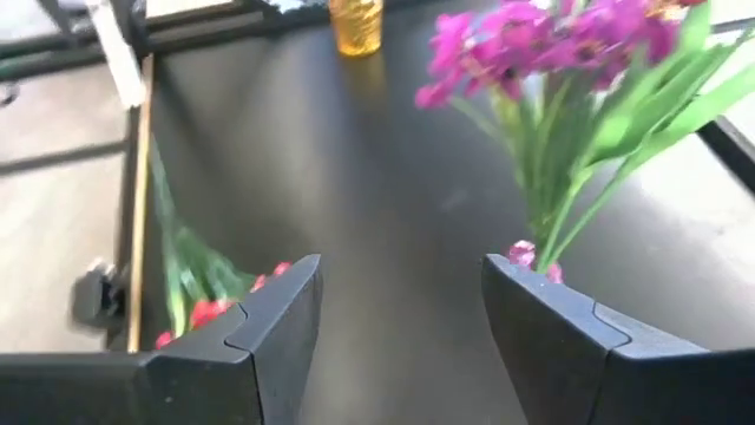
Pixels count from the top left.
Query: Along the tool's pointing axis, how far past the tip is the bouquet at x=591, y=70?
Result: around 0.118 metres
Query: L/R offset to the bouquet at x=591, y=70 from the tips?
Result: 0.103 metres right
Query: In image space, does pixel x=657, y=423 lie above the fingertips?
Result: no
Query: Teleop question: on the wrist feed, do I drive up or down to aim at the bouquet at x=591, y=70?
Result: up
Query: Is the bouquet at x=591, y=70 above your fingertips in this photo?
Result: yes
